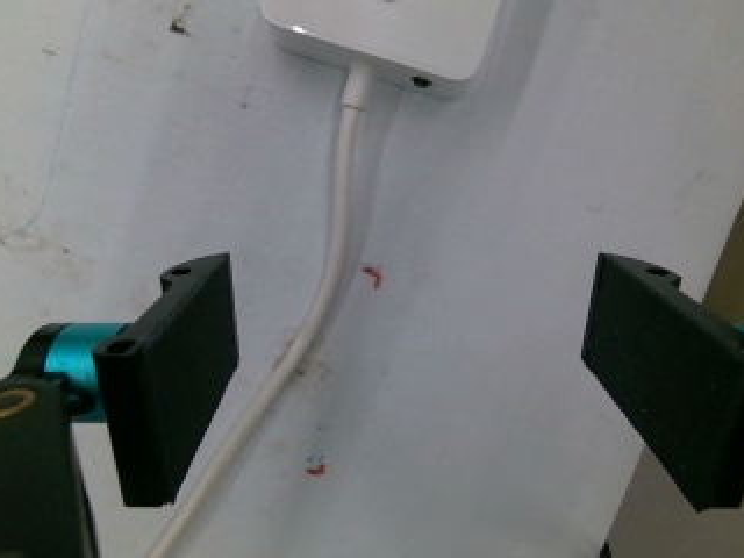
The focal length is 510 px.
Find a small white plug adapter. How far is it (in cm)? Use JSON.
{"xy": [419, 40], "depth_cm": 18.7}
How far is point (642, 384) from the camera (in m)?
0.093
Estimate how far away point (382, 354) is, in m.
0.232
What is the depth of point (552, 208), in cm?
22.2
